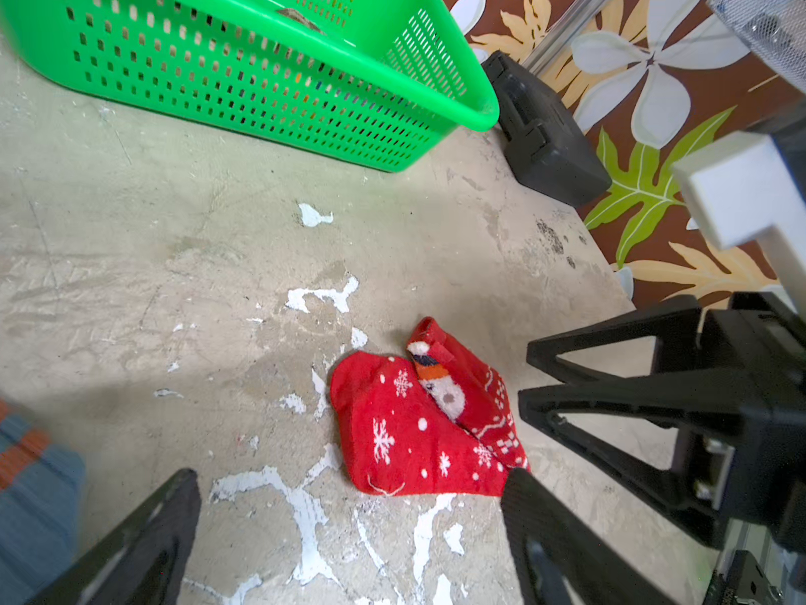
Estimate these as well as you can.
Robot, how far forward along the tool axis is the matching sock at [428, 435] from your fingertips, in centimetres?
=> 9.5 cm
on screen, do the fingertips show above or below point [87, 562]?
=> above
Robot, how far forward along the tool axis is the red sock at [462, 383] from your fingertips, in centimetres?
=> 11.6 cm
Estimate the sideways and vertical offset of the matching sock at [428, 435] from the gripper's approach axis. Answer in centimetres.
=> right by 4.7 cm / down by 8.5 cm
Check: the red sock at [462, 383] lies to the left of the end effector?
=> nope
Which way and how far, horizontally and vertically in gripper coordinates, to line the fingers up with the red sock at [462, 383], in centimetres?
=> right by 7.1 cm / down by 6.3 cm
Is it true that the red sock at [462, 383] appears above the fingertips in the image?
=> yep
